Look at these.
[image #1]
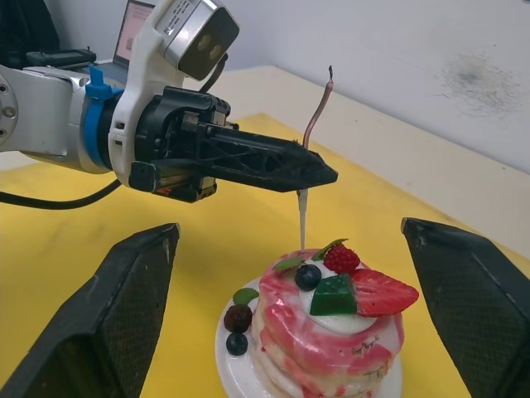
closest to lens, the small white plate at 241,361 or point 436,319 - point 436,319
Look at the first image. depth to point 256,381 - 0.191 meters
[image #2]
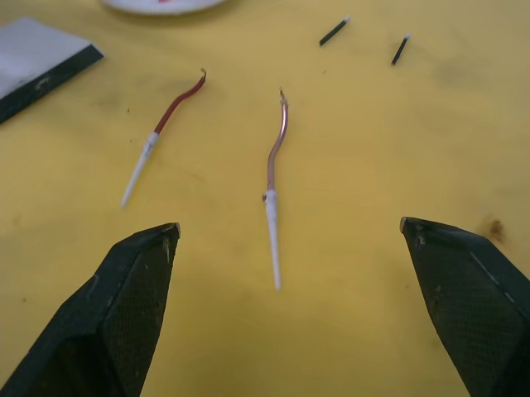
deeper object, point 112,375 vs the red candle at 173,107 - the red candle at 173,107
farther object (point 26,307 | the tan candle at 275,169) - the tan candle at 275,169
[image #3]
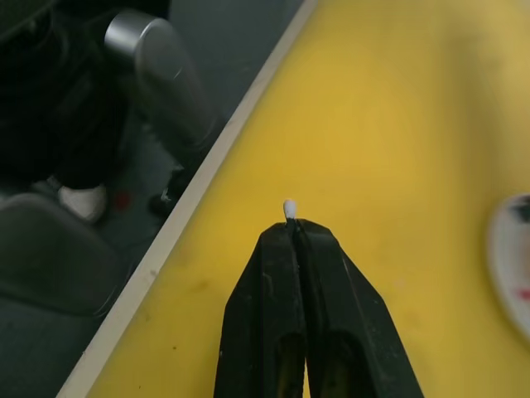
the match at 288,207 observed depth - 0.110 meters
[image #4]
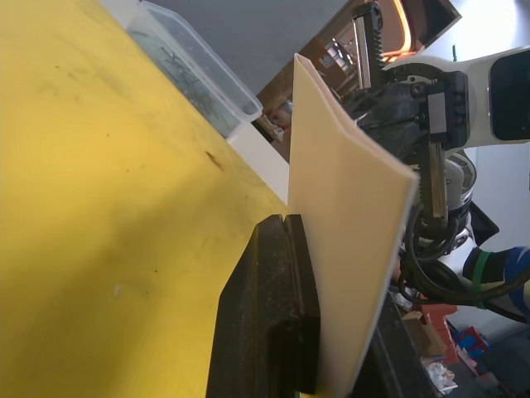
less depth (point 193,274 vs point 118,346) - point 118,346
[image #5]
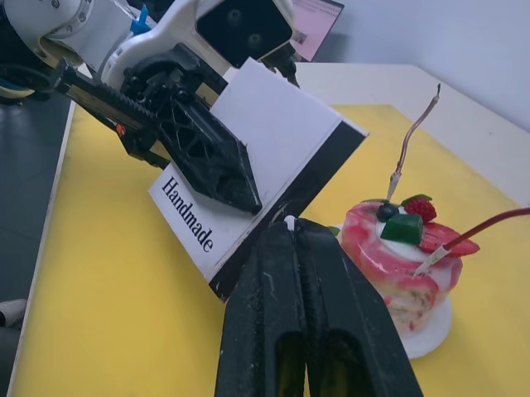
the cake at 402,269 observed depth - 0.195 meters
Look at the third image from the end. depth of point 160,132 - 0.419 meters
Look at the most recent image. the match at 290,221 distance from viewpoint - 0.100 meters
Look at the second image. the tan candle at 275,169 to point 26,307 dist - 0.112 meters
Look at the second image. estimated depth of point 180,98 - 0.181 meters
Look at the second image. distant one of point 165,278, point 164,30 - point 164,30
